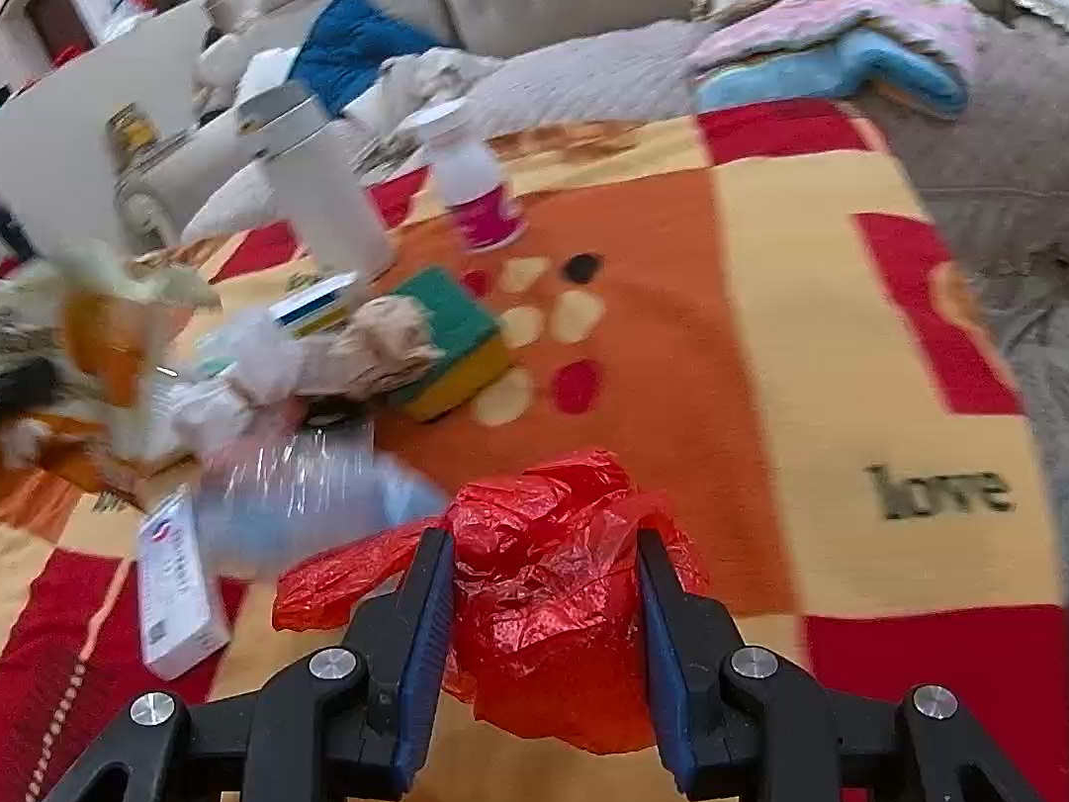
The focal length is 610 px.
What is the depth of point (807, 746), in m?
0.058
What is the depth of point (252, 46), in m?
1.789
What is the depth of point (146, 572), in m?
0.286
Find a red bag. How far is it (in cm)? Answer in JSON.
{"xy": [549, 658], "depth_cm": 10.2}
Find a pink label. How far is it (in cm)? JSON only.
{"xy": [488, 220], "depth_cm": 41.7}
